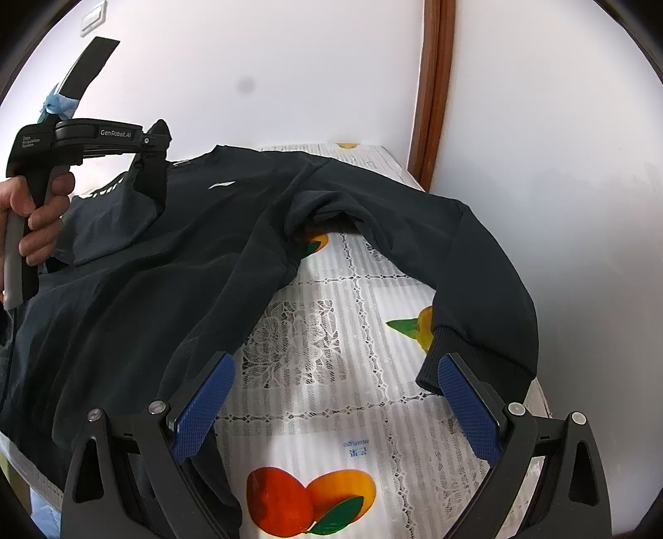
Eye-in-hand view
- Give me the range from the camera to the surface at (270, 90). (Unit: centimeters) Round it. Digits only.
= 41
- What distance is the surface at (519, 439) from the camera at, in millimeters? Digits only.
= 48
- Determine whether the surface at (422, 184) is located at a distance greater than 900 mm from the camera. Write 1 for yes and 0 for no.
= 0
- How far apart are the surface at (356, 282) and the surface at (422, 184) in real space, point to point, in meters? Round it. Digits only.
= 0.44
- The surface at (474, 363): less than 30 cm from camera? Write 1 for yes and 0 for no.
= 1
